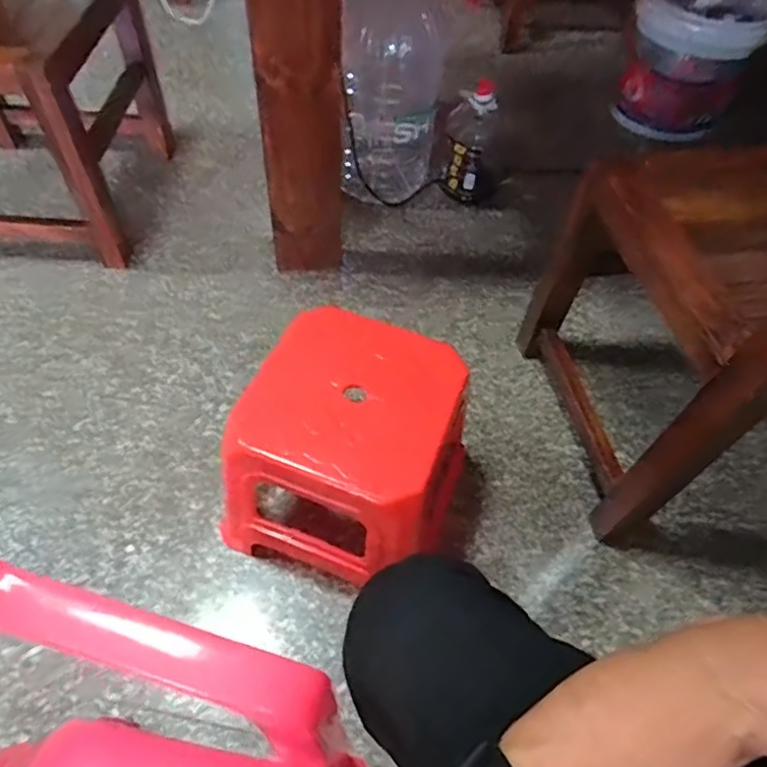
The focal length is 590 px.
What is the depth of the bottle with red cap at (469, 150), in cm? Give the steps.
Edge pixels: (479, 80), (473, 205)
Real size ≈ 27.2 cm
Size in the image = √((479 - 473)² + (205 - 80)²) = 125 px
Distance = focal length × real size / size in the image = 590 × 27.2 / 125 = 128.4 cm
